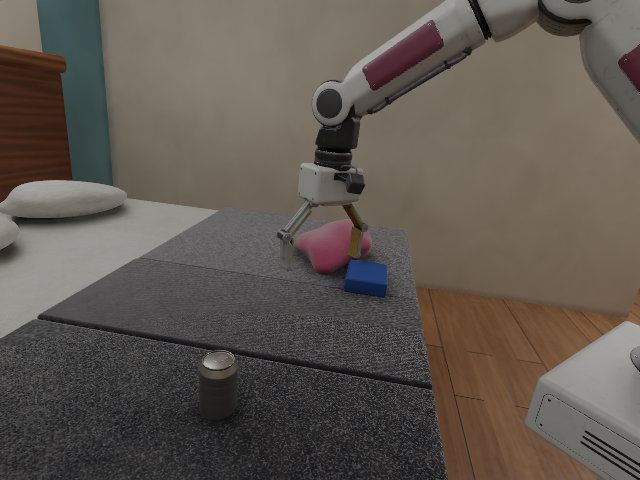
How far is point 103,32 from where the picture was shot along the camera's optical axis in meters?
2.682

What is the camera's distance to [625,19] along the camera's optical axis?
430 mm

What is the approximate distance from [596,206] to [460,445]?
1887mm

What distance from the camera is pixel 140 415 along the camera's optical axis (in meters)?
0.691

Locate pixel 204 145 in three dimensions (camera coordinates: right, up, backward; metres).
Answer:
(-0.827, 0.677, -2.812)

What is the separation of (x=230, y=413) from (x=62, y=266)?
90.3 centimetres

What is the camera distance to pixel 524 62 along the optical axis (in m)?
2.343

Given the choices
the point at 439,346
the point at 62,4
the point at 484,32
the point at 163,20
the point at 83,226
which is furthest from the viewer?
the point at 163,20

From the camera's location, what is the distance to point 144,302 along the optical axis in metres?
1.052

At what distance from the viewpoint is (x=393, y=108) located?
253.6 centimetres

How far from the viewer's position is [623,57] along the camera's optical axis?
1.439ft

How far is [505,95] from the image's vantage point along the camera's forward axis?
2412mm

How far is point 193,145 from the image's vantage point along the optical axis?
111.20 inches

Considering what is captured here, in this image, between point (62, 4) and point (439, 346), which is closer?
point (439, 346)

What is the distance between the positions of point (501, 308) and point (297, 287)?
196.9 cm

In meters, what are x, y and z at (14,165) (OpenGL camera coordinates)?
(-1.475, 0.360, -1.896)

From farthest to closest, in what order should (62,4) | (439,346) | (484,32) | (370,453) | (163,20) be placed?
(163,20) > (62,4) > (439,346) > (370,453) > (484,32)

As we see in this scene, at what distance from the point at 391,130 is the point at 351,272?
160.8 cm

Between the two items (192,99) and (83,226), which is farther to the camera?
(192,99)

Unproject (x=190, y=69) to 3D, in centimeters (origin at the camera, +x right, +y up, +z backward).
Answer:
(-87.9, 115.7, -266.5)

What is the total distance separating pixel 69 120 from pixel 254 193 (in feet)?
4.118

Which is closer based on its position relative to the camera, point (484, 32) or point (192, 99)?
point (484, 32)

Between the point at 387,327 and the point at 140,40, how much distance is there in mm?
2657
